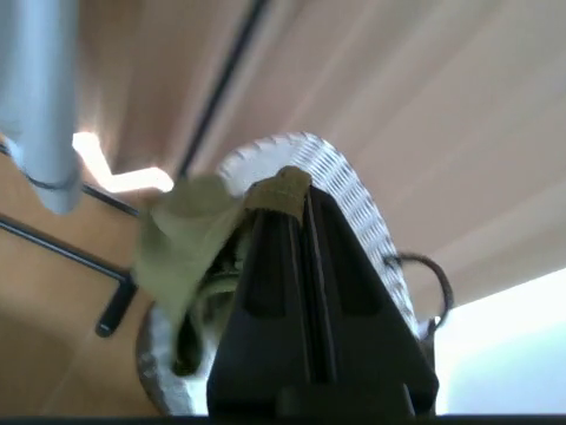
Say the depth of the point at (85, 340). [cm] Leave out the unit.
71.6

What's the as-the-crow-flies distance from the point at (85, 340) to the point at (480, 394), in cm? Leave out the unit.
82.6

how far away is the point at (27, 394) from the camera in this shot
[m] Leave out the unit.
0.636

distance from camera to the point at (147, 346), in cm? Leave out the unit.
67.8

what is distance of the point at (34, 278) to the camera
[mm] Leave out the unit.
721

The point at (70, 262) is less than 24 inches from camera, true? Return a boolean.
False

